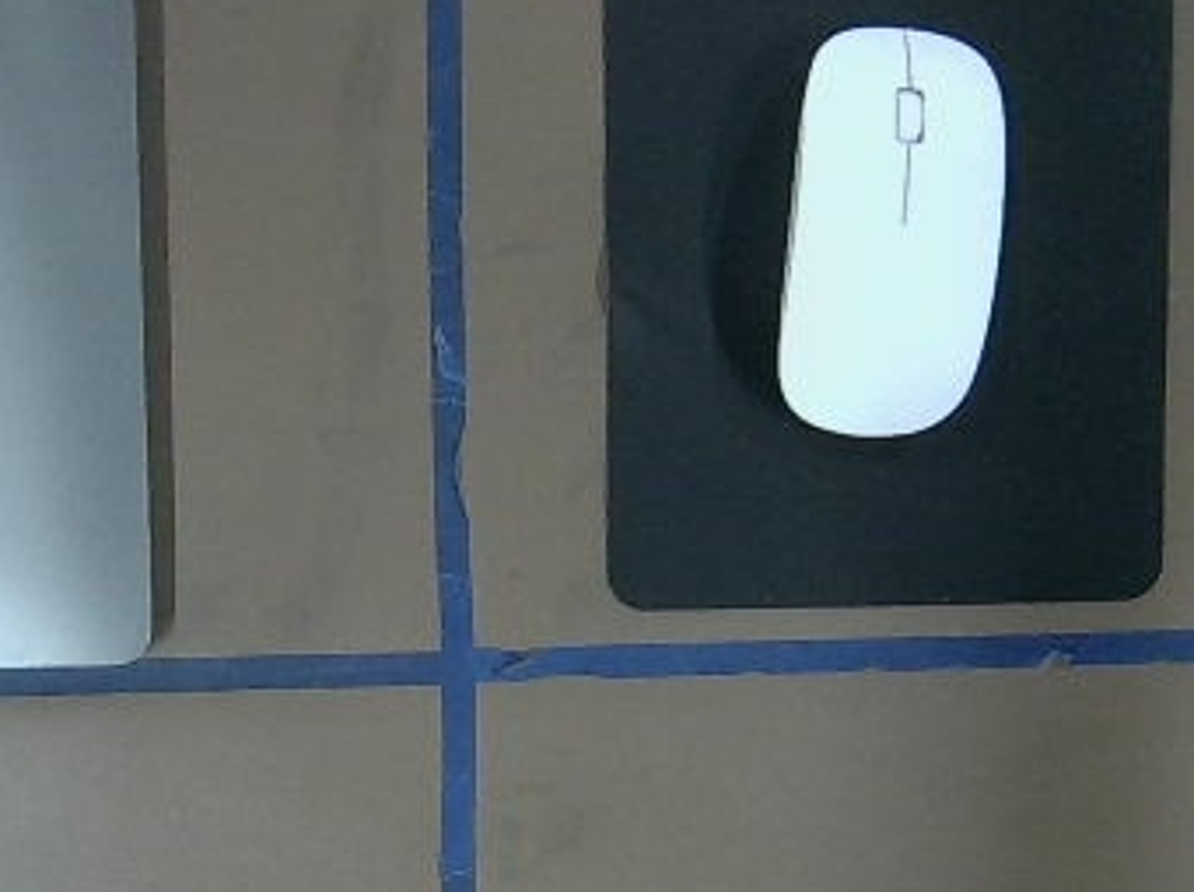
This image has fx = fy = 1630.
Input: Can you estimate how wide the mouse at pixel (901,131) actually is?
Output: 5.8 cm
